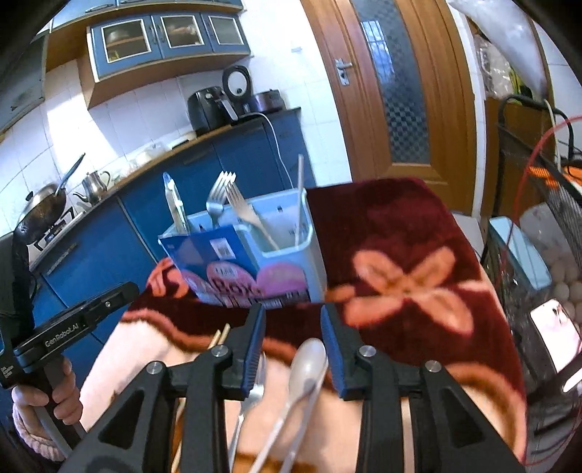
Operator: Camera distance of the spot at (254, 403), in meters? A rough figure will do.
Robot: 0.17 meters.
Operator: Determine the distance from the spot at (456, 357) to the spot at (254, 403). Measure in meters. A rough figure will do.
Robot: 0.19 meters.
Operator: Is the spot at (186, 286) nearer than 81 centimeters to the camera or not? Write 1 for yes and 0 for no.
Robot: 1
